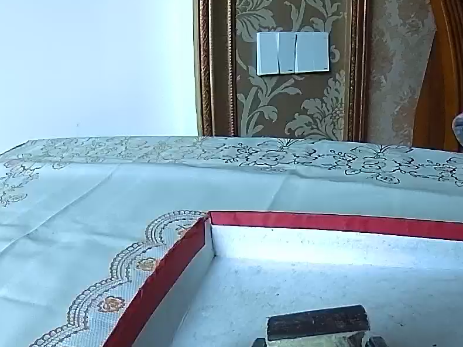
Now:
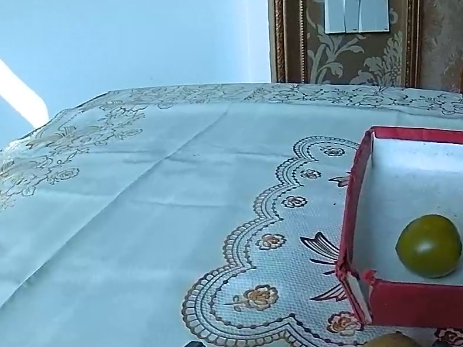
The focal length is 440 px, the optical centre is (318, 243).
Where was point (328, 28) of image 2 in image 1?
[260, 70]
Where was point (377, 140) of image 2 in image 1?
[216, 227]
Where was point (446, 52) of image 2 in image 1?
[397, 91]
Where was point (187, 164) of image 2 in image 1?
[38, 245]
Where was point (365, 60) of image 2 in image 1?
[303, 102]
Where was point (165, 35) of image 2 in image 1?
[89, 80]
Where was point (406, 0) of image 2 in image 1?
[349, 37]
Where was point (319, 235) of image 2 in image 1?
out of view
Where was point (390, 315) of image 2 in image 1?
out of view
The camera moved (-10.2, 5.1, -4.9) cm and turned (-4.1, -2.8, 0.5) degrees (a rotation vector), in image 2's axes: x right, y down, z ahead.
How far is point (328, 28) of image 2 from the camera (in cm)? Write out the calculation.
In image 1: (260, 70)
Lens distortion: too large to triangulate
Estimated depth ~ 86.1 cm
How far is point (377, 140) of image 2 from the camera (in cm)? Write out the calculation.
In image 1: (216, 227)
Lens distortion: small
Corrected for the turn = (216, 227) rotated by (4.1, 2.8, -0.5) degrees = (238, 196)
Disparity in x = 238 - 377 = -139 px
Pixels from centre = 238 - 318 = -80 px
Depth = (focal length * move right - pixels from centre * move ahead) / disparity = (440 * (-10.2) - (-80) * (-4.9)) / (-139) = (-4488 - 392) / (-139) = -4880 / (-139) = 35.1 cm
